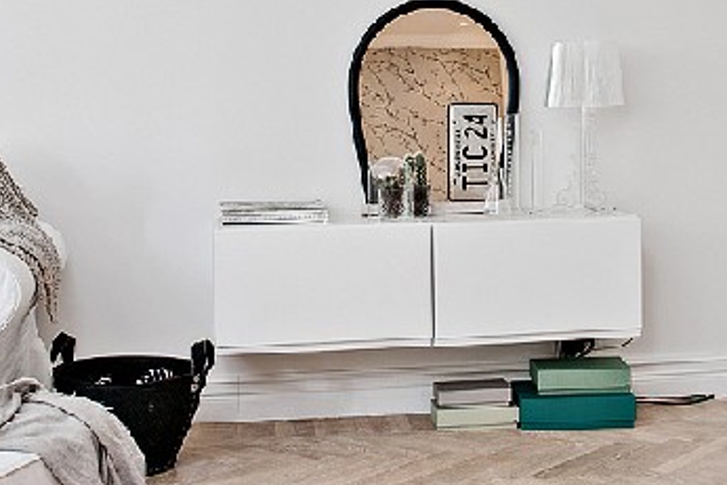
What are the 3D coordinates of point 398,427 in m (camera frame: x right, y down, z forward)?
(0.11, 0.56, 4.71)

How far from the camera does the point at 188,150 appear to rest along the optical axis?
4.80 metres

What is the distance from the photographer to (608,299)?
462cm

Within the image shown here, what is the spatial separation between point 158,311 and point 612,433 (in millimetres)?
1457

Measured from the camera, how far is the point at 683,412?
4.79 metres

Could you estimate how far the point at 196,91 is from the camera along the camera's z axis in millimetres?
4789

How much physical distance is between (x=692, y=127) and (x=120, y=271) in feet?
6.24

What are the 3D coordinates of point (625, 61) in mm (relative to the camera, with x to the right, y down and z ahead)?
(855, -589, 4899)

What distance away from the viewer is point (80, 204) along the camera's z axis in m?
4.78

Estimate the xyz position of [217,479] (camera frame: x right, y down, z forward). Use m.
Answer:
(-0.39, 0.63, 4.14)

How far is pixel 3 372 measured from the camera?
4.01 metres

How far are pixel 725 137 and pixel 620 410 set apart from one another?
1011 mm

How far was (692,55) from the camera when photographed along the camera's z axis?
4919mm

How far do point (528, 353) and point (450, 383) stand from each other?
0.36 m

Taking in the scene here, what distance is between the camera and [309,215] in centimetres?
459

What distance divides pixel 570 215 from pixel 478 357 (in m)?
0.58

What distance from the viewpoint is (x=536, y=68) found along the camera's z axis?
486cm

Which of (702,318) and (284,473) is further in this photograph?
(702,318)

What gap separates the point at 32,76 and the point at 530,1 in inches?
62.5
